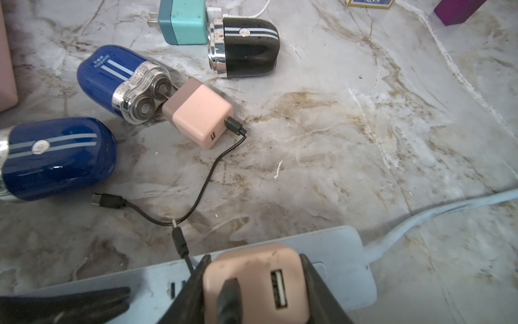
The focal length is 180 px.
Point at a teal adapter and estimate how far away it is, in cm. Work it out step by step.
Location: (180, 17)
Opposite edges: (147, 22), (207, 22)
Apparent size = 207 - 147 = 60 px
True size: about 6.5 cm
Distance from the camera = focal length * true size / apparent size = 180 * 6.5 / 60 = 19.5 cm
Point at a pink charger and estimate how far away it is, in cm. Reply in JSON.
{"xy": [195, 109], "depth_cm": 14.8}
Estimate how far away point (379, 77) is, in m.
0.203
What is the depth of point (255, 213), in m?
0.149
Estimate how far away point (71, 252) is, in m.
0.134
